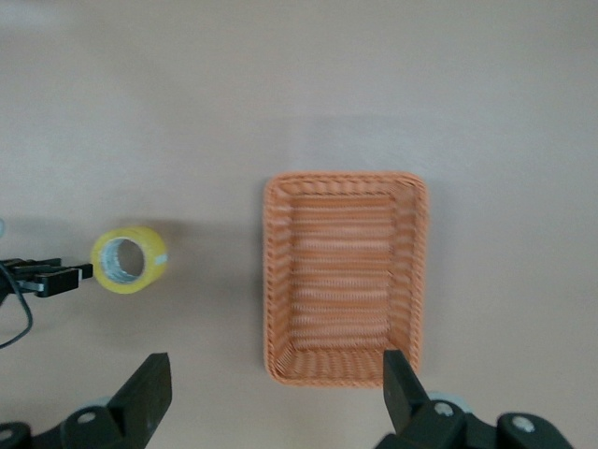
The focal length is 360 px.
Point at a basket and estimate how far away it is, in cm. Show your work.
Location: (346, 231)
Edges: (345, 172), (345, 385)
Apparent size = 385 - 172 = 213 px
Real size ≈ 33.3 cm
Depth = focal length × real size / apparent size = 360 × 33.3 / 213 = 56.3 cm
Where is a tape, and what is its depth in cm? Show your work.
Location: (115, 280)
Edges: (124, 227), (135, 292)
Apparent size = √((135 - 124)² + (292 - 227)²) = 66 px
Real size ≈ 10.5 cm
Depth = focal length × real size / apparent size = 360 × 10.5 / 66 = 57.3 cm
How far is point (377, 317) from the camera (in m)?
0.614
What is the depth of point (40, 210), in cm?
62.5
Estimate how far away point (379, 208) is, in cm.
59.2
